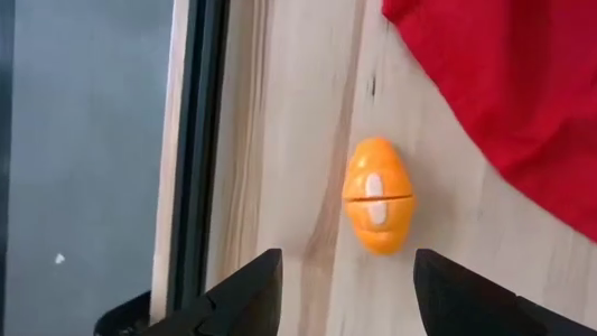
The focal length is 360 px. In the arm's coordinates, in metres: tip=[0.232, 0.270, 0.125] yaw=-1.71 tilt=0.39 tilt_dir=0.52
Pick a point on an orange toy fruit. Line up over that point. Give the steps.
Orange toy fruit: at (376, 210)
Where the gripper would land: (384, 229)
Error right in the image ≈ -0.005 m
Error up in the image ≈ 0.012 m
Image right, in the arm's axes = (cos(yaw), sin(yaw)) = (cos(-1.71), sin(-1.71)) = (-0.139, -0.990)
Image up, in the arm's axes = (-sin(yaw), cos(yaw)) = (0.990, -0.139)
Move = error right × image right + error up × image up = -0.005 × (-0.139, -0.990) + 0.012 × (0.990, -0.139) = (0.013, 0.003) m
Goal = tip + move = (0.232, 0.270) + (0.013, 0.003) = (0.245, 0.273) m
Distance to move = √(0.013² + 0.003²) = 0.013 m
Lined up before moving (within 0.02 m)? 0.013 < 0.02, so yes
